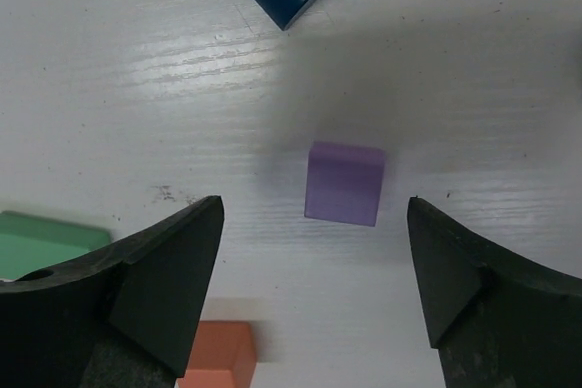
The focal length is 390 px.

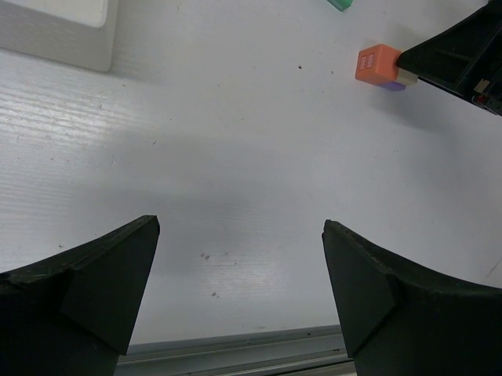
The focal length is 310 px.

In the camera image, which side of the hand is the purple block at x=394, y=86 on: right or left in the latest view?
right

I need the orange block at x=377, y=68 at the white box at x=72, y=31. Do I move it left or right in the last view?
left

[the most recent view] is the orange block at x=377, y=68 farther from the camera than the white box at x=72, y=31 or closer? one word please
farther

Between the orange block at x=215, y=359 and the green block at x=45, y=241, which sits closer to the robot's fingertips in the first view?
the orange block

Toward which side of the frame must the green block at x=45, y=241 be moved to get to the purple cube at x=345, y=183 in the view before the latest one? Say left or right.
right

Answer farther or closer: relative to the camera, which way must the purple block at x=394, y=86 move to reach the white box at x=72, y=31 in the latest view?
closer

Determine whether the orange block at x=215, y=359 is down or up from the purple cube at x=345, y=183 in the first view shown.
down

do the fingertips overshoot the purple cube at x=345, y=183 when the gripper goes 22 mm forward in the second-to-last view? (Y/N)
Y

